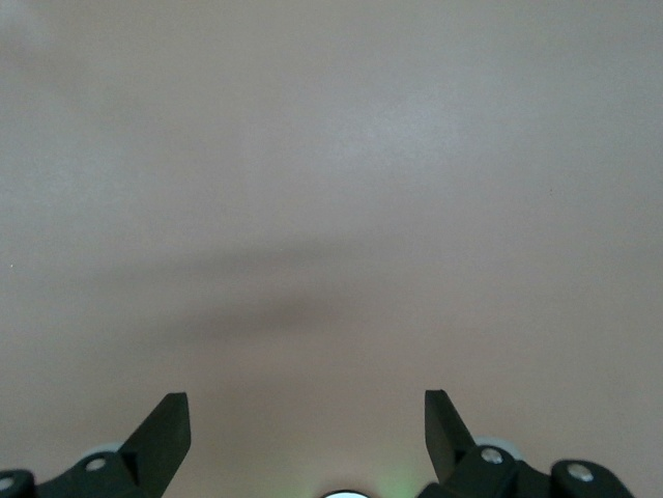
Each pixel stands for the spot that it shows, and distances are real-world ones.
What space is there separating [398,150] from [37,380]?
72.7 cm

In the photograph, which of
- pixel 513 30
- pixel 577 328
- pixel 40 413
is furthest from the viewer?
pixel 40 413

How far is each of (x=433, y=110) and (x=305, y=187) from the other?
0.226 meters

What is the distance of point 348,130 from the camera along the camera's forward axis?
610mm

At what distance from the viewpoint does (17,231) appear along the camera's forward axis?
0.653 metres

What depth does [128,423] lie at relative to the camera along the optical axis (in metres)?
0.698

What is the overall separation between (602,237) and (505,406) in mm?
319

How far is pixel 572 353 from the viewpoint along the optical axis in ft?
2.161

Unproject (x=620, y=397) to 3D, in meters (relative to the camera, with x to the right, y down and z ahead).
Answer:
(0.483, 0.248, 0.670)

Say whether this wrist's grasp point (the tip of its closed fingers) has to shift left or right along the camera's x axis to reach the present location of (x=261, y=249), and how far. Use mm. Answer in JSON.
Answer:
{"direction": "left", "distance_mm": 106}

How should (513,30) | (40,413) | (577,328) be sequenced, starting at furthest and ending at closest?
(40,413) > (577,328) > (513,30)

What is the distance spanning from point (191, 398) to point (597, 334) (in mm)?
690

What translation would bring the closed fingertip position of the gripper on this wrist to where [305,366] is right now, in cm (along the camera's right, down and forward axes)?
(-3.8, 13.5, 51.1)

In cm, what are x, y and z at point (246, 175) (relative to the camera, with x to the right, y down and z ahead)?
(-13.7, -11.7, 62.6)

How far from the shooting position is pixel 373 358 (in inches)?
26.35

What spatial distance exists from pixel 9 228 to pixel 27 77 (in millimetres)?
242

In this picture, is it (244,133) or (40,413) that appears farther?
(40,413)

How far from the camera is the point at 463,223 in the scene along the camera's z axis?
2.061 ft

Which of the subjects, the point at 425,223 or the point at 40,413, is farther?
the point at 40,413

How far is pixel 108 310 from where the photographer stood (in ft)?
2.199

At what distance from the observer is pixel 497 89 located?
592 millimetres

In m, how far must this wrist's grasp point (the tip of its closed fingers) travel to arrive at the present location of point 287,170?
0.499

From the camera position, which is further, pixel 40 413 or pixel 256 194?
pixel 40 413

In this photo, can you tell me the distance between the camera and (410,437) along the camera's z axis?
69.0 cm

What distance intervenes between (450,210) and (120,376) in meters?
0.619

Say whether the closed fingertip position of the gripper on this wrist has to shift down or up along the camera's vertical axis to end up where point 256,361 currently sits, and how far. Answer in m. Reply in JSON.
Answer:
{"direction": "down", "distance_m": 0.127}

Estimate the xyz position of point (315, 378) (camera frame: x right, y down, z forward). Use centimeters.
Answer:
(-3.2, 21.5, 67.7)
